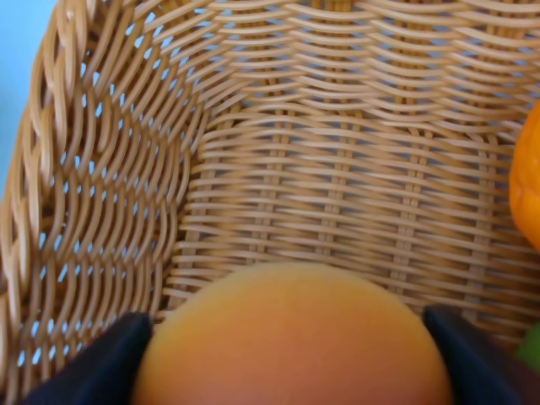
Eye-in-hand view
Input: In order to align with the green fruit, should the arm translate left or right?
(A) right (B) left
Output: (A)
Input: In camera terms, does the TCP go up or down to point at the green fruit?
(A) up (B) down
Output: (B)
Input: If we only count the gripper's forward direction, how far is the green fruit from the fingertips?
(A) 1.7 in (B) 2.8 in (C) 4.7 in
Output: (A)
